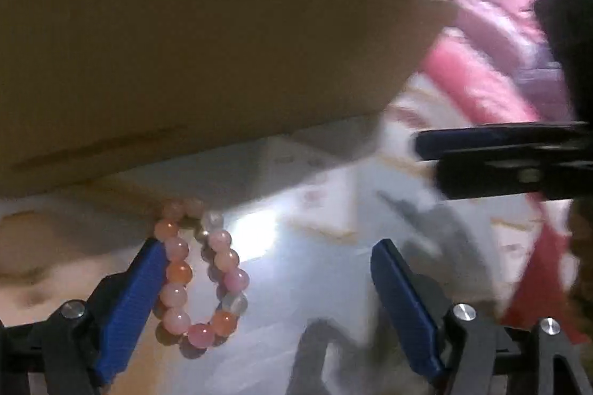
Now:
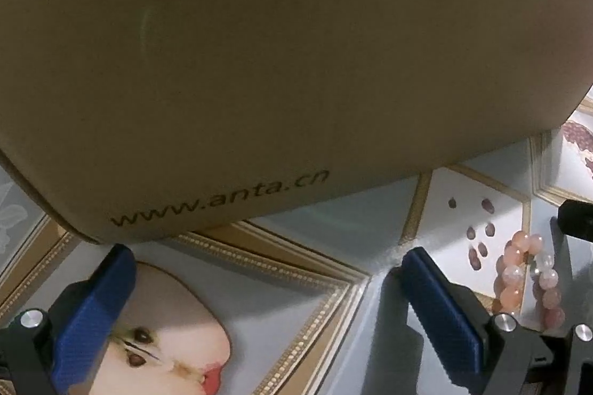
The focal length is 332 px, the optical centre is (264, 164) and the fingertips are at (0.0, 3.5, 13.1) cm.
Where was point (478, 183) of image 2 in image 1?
[309, 150]
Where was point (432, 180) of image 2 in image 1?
[270, 147]
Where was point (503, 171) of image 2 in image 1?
[331, 143]
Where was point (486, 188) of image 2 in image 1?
[317, 152]
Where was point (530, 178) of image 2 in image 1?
[357, 146]
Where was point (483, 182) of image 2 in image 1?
[314, 149]
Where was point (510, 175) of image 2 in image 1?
[337, 145]
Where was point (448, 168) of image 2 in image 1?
[281, 136]
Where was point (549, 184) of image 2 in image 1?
[376, 151]
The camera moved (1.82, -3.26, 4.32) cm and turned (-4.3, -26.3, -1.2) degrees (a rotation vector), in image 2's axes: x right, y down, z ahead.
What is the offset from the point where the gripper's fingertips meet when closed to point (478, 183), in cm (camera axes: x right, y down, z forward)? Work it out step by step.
In image 1: (309, 150)
Lens distortion: large, but it has little effect on this depth
With the camera's turn undone = (309, 150) rotated by (4.3, 26.3, 1.2) degrees = (490, 122)
Shift in y = 122 - 183 = -61 px
Pixels from centre = 122 - 164 = -42 px
Depth = (focal length × move down - pixels from centre × move ahead) / shift = (332 × (-3.26) - (-42) × 4.32) / (-61) = (-1082.32 - (-181.44)) / (-61) = -900.88 / (-61) = 14.8 cm
Right of the camera ≈ 11.3 cm
Down from the camera ≈ 1.0 cm
From the fingertips = (right, down, depth) - fingertips = (11.3, 1.0, 14.8) - (0.0, 3.5, 13.1) = (11.3, -2.5, 1.7) cm
Between the fingers? no
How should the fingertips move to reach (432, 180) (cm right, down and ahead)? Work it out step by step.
In image 1: (270, 147)
Lens distortion: large, but it has little effect on this depth
With the camera's turn undone = (270, 147) rotated by (4.3, 26.3, 1.2) degrees = (437, 120)
Shift in y = 120 - 180 = -60 px
Pixels from centre = 120 - 164 = -44 px
Depth = (focal length × move down - pixels from centre × move ahead) / shift = (332 × (-3.26) - (-44) × 4.32) / (-60) = (-1082.32 - (-190.08)) / (-60) = -892.24 / (-60) = 14.9 cm
Right of the camera ≈ 8.3 cm
Down from the camera ≈ 0.8 cm
From the fingertips = (right, down, depth) - fingertips = (8.3, 0.8, 14.9) - (0.0, 3.5, 13.1) = (8.3, -2.7, 1.8) cm
Between the fingers? no
